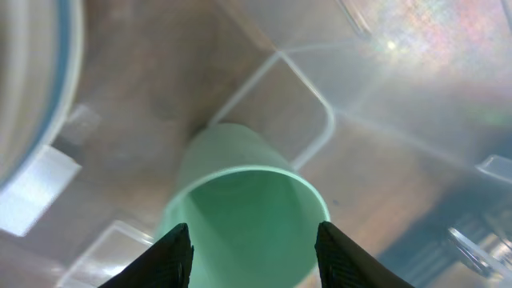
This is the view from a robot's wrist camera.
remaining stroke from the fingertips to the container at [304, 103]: 11.6 cm
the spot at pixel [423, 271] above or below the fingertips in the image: below
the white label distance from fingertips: 16.7 cm
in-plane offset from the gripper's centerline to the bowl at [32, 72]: 12.8 cm left, 4.5 cm up
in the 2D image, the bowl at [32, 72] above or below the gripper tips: above
